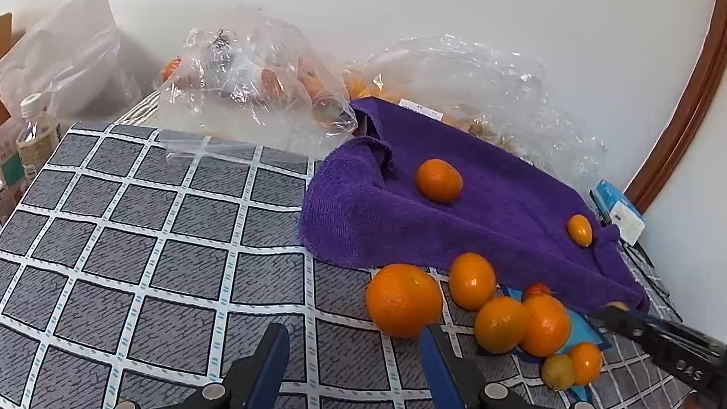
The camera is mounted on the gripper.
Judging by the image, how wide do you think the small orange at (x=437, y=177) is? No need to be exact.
4 cm
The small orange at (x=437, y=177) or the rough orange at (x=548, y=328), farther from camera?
The small orange
